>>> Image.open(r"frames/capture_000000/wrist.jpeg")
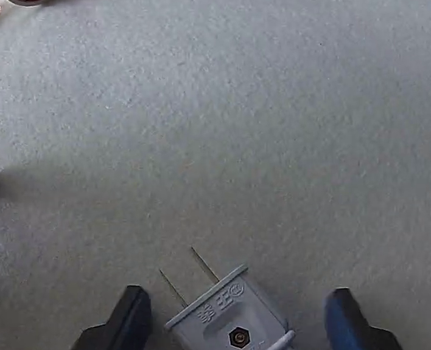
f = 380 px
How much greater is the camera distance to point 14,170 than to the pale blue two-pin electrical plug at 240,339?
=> Relative to the pale blue two-pin electrical plug at 240,339, point 14,170 is further back by 4.6 cm.
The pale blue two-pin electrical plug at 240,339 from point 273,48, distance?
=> Taking depth into account, the pale blue two-pin electrical plug at 240,339 and point 273,48 are 13.5 cm apart.
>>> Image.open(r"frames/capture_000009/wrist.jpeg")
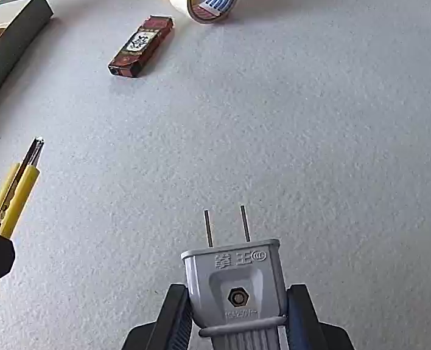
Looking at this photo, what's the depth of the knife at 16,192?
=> The estimated depth of the knife at 16,192 from the camera is 15.5 cm.
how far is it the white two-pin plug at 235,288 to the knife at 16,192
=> The distance separating the white two-pin plug at 235,288 and the knife at 16,192 is roughly 11.0 cm.
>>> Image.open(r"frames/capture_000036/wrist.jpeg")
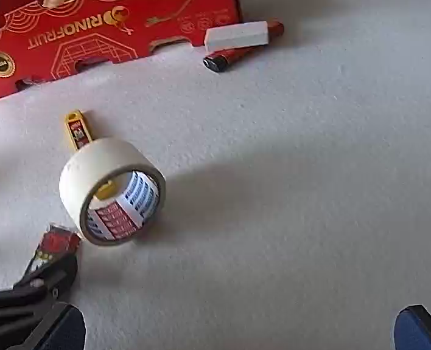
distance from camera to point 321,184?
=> Looking through the camera, point 321,184 is about 20.1 cm away.
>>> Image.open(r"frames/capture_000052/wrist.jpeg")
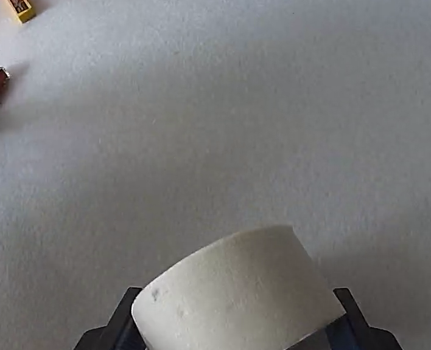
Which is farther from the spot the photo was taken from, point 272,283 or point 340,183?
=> Of the two, point 272,283 and point 340,183, the farther is point 340,183.
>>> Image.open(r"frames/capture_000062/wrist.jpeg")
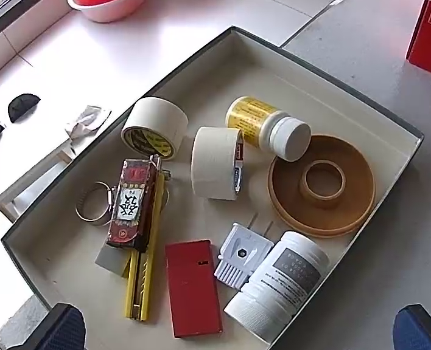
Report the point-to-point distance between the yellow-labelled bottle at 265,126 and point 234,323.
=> Straight-line distance, the yellow-labelled bottle at 265,126 to point 234,323: 14.2 cm.
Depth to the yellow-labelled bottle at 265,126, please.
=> From the lens, the yellow-labelled bottle at 265,126 is about 26.5 cm away.
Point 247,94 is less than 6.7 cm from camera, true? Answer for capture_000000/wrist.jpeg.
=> No
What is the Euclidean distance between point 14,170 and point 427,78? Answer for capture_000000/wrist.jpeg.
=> Point 14,170 and point 427,78 are 20.4 cm apart.
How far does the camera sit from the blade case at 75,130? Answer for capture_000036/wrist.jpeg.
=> The camera's distance to the blade case at 75,130 comes out to 26.8 cm.
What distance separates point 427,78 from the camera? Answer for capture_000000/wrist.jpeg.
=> The depth of point 427,78 is 16.8 cm.
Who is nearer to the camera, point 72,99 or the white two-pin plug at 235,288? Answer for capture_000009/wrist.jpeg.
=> Of point 72,99 and the white two-pin plug at 235,288, the one in front from the camera's view is the white two-pin plug at 235,288.
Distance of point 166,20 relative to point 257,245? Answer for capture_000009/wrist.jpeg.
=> The 3D distance between point 257,245 and point 166,20 comes to 23.8 cm.
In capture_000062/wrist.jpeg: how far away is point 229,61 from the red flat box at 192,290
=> Measured in 3D, the distance from the red flat box at 192,290 to point 229,61 is 22.2 cm.
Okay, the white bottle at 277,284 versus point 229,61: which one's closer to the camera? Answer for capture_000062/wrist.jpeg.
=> Of the white bottle at 277,284 and point 229,61, the camera is closer to the white bottle at 277,284.
